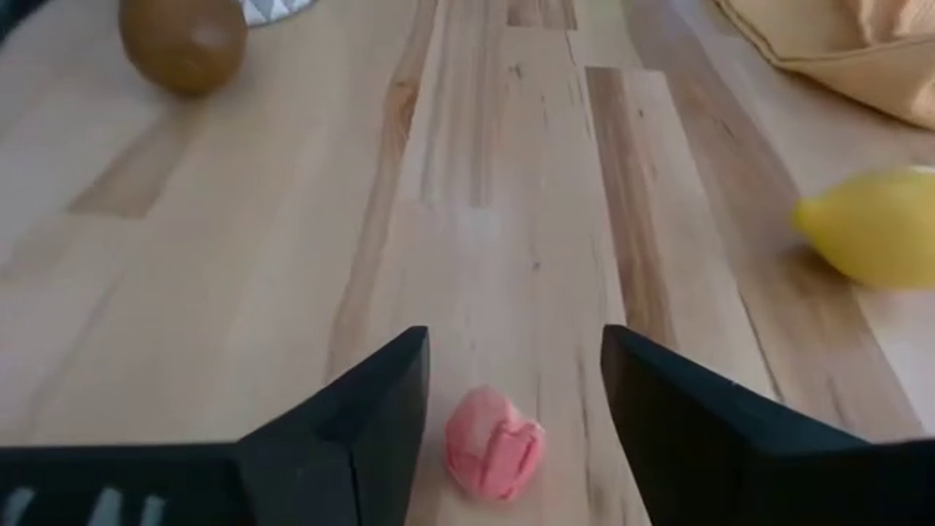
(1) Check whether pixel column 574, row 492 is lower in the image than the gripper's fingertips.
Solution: yes
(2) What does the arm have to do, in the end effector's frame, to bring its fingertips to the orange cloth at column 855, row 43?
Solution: 0.186 meters right; 0.079 meters up; 0.178 meters forward
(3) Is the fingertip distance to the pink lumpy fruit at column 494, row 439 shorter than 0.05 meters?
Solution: yes
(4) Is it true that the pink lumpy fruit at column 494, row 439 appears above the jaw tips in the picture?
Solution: no
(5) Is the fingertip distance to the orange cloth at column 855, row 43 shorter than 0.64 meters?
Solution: yes
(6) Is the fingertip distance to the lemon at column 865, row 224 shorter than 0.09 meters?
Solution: no
